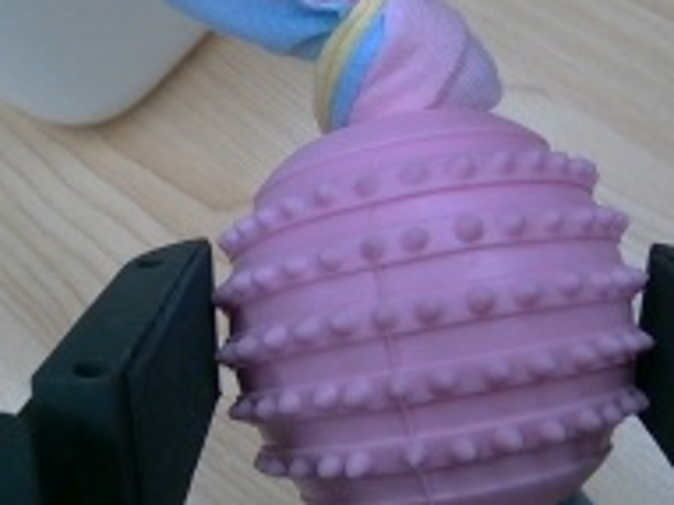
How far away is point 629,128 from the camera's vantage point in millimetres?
265

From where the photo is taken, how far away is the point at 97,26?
0.24 metres

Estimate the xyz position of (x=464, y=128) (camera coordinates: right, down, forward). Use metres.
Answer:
(0.014, -0.014, 0.086)

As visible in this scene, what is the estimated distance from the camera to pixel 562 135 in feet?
0.87

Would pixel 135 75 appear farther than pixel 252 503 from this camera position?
Yes

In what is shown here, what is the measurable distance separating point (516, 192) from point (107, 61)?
0.649 feet

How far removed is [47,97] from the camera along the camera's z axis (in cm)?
25.3

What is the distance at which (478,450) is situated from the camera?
0.250ft

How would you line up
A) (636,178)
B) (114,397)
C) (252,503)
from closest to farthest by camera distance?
(114,397)
(252,503)
(636,178)

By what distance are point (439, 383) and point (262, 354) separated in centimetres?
2.0

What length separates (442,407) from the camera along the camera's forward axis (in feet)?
0.25

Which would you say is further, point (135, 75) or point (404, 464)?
point (135, 75)

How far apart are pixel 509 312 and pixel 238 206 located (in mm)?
196

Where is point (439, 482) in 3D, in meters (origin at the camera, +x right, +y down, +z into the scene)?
(0.011, 0.024, 0.078)

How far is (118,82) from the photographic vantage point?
10.23 inches

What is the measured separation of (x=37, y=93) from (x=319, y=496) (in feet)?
0.69

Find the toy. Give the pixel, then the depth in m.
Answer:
(432, 323), 0.077 m

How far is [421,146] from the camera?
3.34 inches
